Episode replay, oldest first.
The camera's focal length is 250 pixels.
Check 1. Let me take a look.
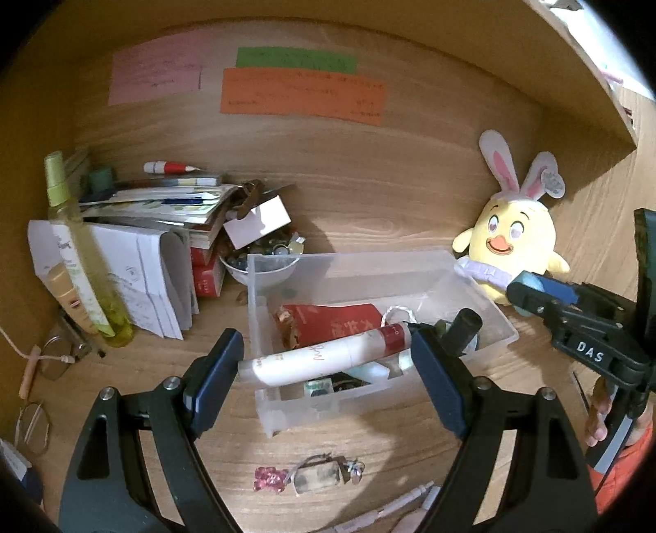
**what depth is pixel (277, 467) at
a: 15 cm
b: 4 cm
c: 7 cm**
a

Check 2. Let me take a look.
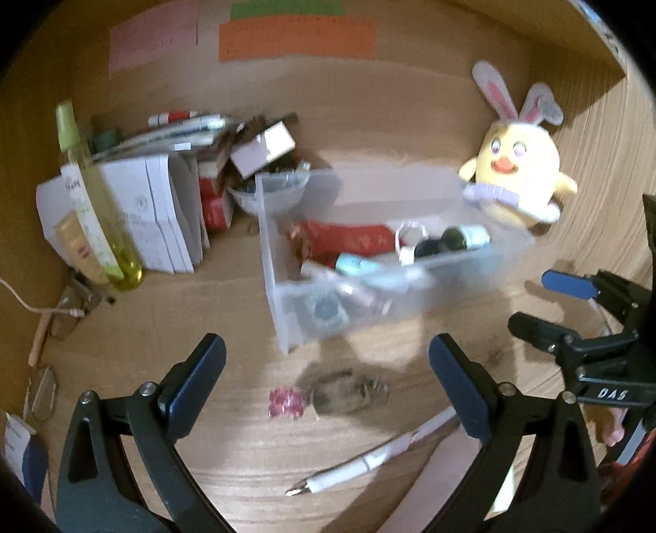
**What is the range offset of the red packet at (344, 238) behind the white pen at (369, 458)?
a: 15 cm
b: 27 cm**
a

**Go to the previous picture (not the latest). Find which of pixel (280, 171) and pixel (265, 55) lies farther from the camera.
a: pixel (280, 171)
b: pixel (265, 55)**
a

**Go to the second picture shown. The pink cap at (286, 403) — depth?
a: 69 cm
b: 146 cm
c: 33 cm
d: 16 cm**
d

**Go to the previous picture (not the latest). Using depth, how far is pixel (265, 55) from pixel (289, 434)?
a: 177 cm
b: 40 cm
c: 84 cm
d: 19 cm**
b

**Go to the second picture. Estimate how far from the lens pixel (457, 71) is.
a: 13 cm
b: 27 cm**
b

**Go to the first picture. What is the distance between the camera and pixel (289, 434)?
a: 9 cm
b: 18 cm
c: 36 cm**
b

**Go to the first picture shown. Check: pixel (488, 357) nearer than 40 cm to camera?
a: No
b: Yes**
b

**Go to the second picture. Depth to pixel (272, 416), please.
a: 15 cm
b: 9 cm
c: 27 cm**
a

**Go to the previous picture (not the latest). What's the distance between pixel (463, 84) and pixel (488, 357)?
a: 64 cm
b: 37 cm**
b

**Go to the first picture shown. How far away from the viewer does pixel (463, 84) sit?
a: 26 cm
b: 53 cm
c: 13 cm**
a

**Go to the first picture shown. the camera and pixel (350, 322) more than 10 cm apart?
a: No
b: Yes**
b

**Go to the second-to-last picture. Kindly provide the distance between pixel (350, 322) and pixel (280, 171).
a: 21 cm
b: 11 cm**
a

